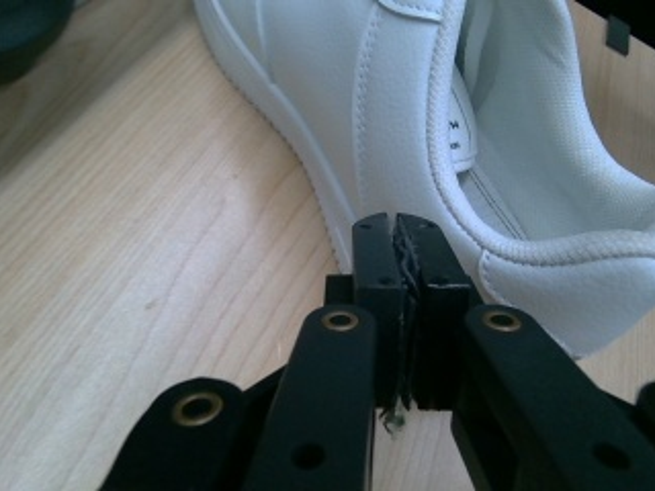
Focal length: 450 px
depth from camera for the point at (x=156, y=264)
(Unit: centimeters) 16.9 cm
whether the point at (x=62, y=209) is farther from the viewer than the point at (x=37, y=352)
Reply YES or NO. YES
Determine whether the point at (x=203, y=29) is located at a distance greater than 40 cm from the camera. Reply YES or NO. NO
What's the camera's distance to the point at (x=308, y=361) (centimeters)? 6.5 cm
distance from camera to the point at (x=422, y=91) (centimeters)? 12.9 cm
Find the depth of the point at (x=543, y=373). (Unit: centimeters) 6.0 cm
